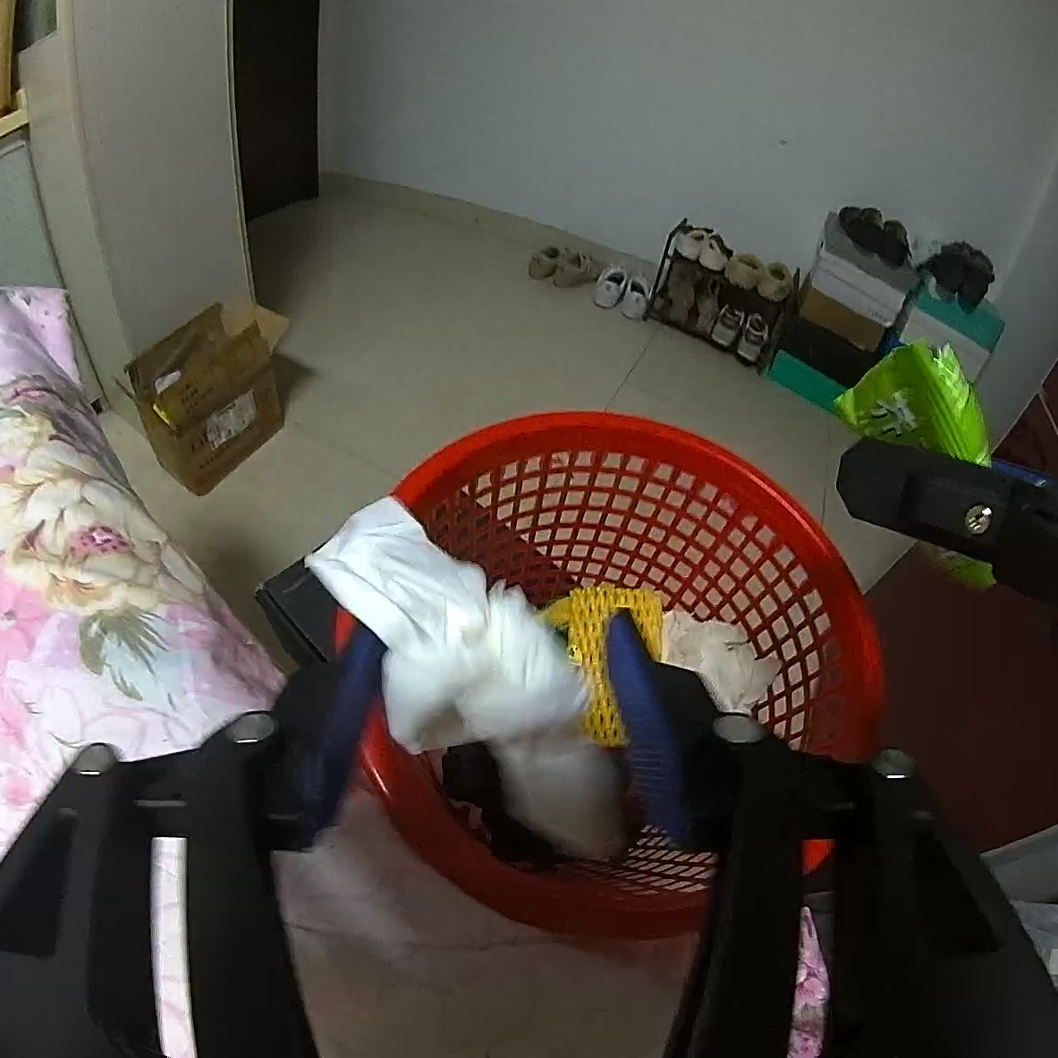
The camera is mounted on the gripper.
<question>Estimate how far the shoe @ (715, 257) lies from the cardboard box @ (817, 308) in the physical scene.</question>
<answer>33.2 cm.</answer>
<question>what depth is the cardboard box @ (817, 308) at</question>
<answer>130.3 cm.</answer>
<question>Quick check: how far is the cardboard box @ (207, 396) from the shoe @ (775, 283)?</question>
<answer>143.7 cm.</answer>
